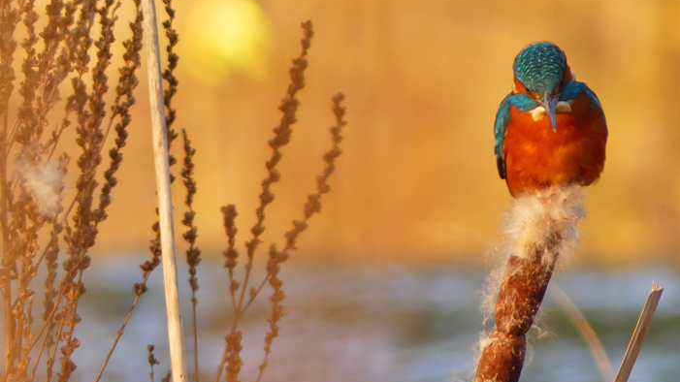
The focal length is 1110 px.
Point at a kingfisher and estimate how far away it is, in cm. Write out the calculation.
Position in the image: (549, 125)
Edge pixels: (544, 42), (552, 185)
Size in the image = √((552 − 544)² + (185 − 42)²) = 143 px
Physical size ≈ 8.3 cm
Depth = focal length × physical size / size in the image = 1110 × 8.3 / 143 = 64.4 cm
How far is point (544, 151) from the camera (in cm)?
63.9
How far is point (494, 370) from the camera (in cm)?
63.2
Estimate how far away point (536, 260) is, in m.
0.631
